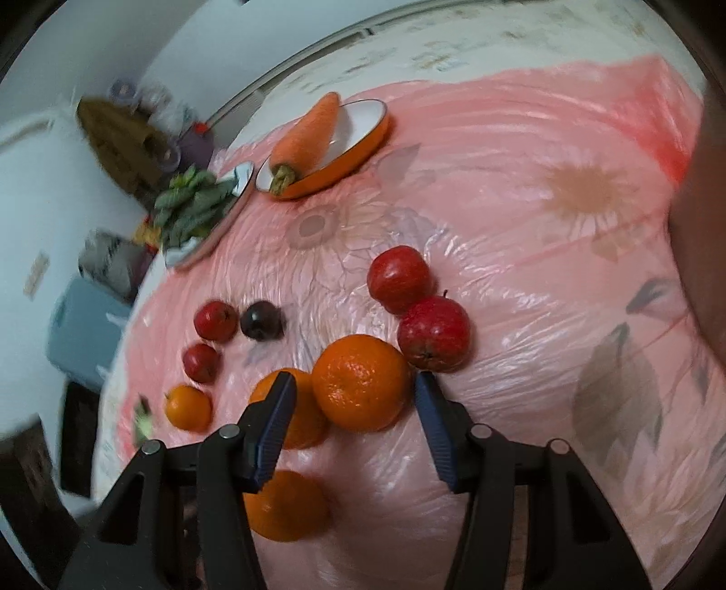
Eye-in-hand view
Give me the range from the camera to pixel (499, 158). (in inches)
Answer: 5.9in
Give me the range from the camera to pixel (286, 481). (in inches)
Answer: 4.1in
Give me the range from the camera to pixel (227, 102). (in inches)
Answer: 55.6in
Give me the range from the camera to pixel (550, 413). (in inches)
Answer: 3.2in
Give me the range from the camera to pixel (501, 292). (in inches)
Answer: 4.6in
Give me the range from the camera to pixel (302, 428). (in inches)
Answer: 4.7in
